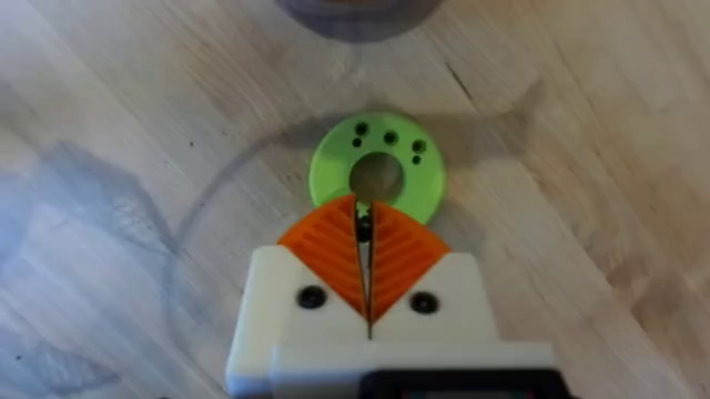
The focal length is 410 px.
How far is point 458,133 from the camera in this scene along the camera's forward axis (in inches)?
10.93

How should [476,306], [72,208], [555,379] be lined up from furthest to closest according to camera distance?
[72,208]
[476,306]
[555,379]

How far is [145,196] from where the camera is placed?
0.273 meters

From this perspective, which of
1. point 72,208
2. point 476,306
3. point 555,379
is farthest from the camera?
point 72,208

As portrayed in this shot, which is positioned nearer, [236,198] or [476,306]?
[476,306]

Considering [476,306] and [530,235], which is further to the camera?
[530,235]

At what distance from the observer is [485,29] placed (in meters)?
0.267

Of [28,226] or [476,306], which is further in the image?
[28,226]

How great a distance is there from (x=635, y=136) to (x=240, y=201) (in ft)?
0.916

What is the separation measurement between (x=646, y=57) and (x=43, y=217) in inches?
16.59

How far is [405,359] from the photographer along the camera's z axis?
0.358 feet

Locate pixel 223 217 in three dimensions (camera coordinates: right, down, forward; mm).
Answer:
(-93, 16, 278)

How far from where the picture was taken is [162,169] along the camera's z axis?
0.886ft

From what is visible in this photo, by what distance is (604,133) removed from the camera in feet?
0.931

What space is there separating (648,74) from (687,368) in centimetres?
23.2

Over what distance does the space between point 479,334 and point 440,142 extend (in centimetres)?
16.7

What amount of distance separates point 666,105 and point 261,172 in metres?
0.285

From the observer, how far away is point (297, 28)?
0.259 m

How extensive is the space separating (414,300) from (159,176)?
0.204m

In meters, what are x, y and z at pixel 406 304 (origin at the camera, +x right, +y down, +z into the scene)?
(0.017, 0.039, 0.143)

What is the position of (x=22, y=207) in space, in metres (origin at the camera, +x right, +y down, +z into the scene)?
(-0.224, 0.009, 0.269)

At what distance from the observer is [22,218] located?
0.270 m

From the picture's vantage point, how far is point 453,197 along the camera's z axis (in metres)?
0.285
